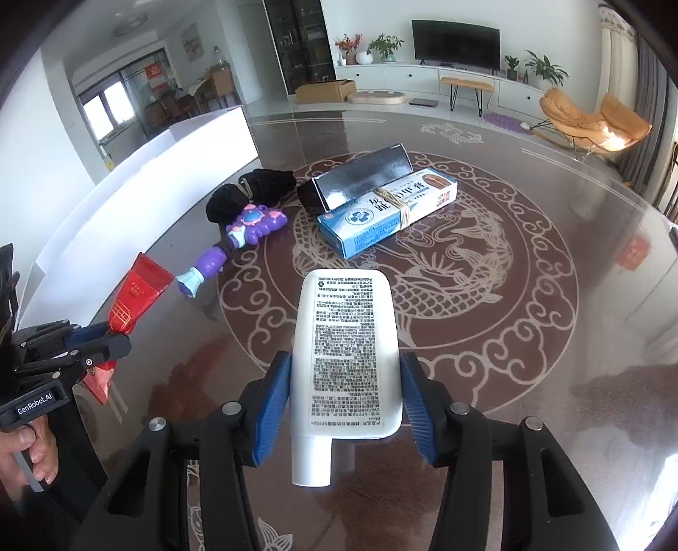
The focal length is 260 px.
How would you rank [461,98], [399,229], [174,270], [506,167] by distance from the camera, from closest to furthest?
[399,229] < [174,270] < [506,167] < [461,98]

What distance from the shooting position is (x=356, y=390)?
0.10 meters

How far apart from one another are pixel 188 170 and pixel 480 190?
38.6 cm

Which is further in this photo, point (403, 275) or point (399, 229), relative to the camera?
point (399, 229)

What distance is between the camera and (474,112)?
70.12 inches

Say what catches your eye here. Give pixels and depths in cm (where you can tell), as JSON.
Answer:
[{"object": "orange lounge chair", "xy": [593, 123]}, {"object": "glossy dark brown round table", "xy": [572, 339]}, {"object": "black box", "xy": [360, 176], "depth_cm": 21.5}, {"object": "television", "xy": [456, 43]}]

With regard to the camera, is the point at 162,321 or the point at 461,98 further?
the point at 461,98

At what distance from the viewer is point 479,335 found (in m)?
0.16

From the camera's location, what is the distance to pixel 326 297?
0.422 ft

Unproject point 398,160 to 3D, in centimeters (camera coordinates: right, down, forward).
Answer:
(5.3, -12.7, 22.7)

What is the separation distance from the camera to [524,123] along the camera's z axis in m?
1.33

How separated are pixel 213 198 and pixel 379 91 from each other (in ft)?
9.59

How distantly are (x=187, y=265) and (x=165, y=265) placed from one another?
44 millimetres

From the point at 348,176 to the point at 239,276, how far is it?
13.4cm

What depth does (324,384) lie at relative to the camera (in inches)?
4.12

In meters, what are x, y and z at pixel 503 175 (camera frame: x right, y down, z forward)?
(0.210, -0.151, 0.270)

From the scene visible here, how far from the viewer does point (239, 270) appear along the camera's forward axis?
0.23 meters

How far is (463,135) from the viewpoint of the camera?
0.35 meters
